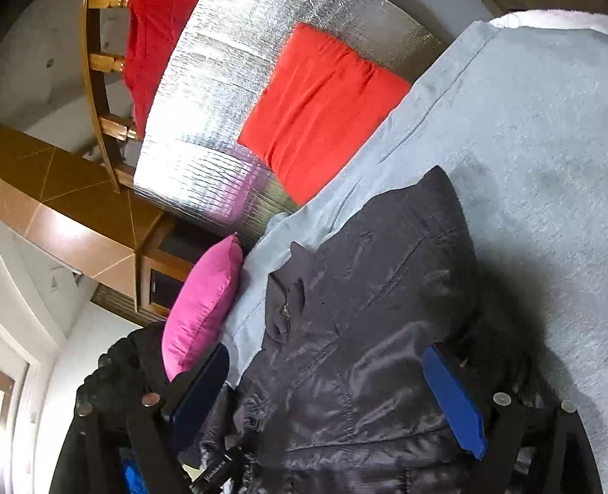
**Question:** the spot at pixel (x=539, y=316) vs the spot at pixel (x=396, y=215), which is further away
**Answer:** the spot at pixel (x=396, y=215)

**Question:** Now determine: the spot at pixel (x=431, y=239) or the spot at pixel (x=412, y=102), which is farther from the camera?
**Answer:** the spot at pixel (x=412, y=102)

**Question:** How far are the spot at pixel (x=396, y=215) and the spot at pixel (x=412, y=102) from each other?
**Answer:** around 25.2 cm

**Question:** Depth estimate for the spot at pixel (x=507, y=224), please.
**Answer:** around 14.0 cm

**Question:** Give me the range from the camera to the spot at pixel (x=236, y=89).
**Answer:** around 65.7 cm

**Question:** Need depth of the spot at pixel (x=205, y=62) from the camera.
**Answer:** around 59.0 cm

